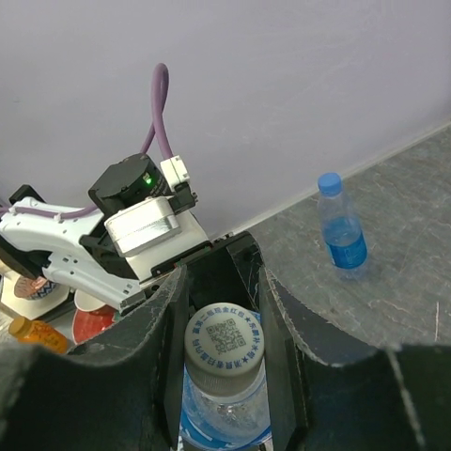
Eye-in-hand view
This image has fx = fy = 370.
<question>Suppose something hits the white cap @ (225,334) on the side opposite the bottle @ (339,221). Does the white cap @ (225,334) move right or left in the image?</question>
<answer>right</answer>
<question>Which direction, as seen by the camera, would carry the white cap @ (225,334) toward the bottle @ (339,221) rather than away from it: right or left?</question>
<answer>right</answer>
<question>If the image is read out row by row starting from the top, is the bottle @ (339,221) reached after the white cap @ (225,334)?</question>
<answer>no</answer>
<question>If the gripper moved sideways into the blue cap @ (329,182), which side of the gripper, right or left, would trail behind the contact, as the camera sees it?</question>
<answer>left</answer>
